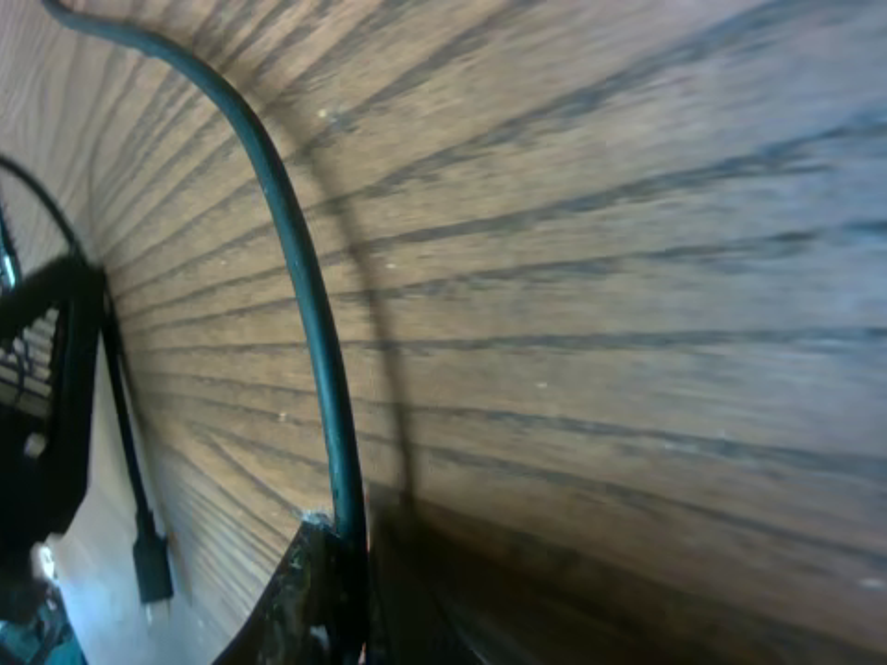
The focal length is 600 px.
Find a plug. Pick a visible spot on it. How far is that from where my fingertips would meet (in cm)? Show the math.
Where the fingertips would meet: at (363, 549), depth ~ 9.5 cm
Plug: at (150, 551), depth ~ 23.1 cm
Forward = object depth - fingertip depth = 23.1 - 9.5 = 13.6 cm
Right of the fingertips ~ -8.2 cm
Down from the fingertips ~ 5.1 cm
Straight-line distance = sqrt(forward**2 + right**2 + down**2) = sqrt(13.6**2 + (-8.2)**2 + 5.1**2) = 16.7 cm
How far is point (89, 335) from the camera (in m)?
0.203
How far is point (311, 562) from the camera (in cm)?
7.7
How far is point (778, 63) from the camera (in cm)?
4.3
